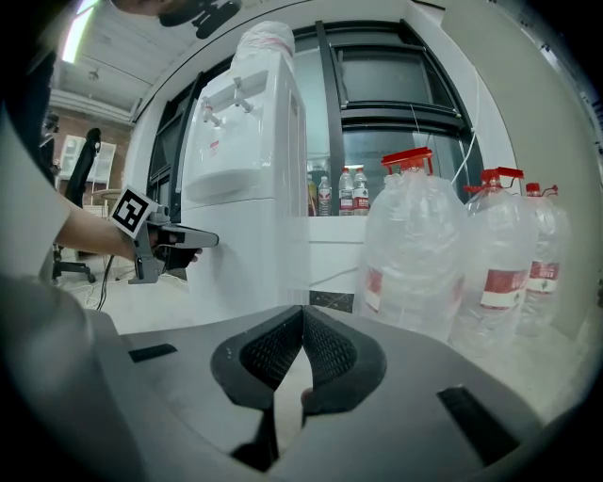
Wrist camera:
(1) More than 40cm between the camera and the dispenser? It may not be in the frame, in which case answer 'can't see it'.
Solution: no
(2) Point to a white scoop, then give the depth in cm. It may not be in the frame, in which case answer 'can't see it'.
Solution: can't see it
(3) Could you estimate how far point (271, 356) is from the camera? Use cm. Tell me briefly.
Solution: Roughly 6.9cm from the viewpoint.
(4) Is the gap between the camera and point (366, 246) smaller than 60cm?
Solution: yes
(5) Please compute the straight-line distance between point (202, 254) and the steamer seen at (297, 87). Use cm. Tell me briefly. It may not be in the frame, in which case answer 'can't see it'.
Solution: can't see it
